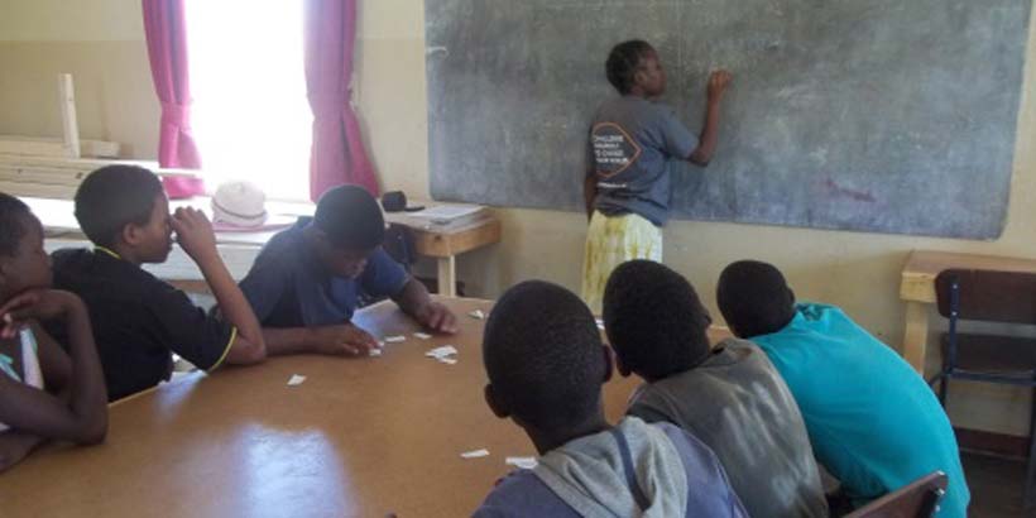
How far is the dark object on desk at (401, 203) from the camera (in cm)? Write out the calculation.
Endpoints: (382, 206), (424, 206)
True size ≈ 21.4 cm
Apparent size = 424 - 382 = 42 px
Focal length ≈ 890 px
Distance = focal length × true size / apparent size = 890 × 21.4 / 42 = 453.5 cm
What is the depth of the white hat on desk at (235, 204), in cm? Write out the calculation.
Endpoints: (211, 204), (265, 204)
True size ≈ 26.3 cm
Apparent size = 265 - 211 = 54 px
Distance = focal length × true size / apparent size = 890 × 26.3 / 54 = 433.5 cm
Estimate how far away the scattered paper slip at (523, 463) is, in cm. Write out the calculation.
Endpoints: (505, 463), (537, 462)
True size ≈ 5.8 cm
Apparent size = √((537 - 505)² + (463 - 462)²) = 32 px
Distance = focal length × true size / apparent size = 890 × 5.8 / 32 = 161.3 cm
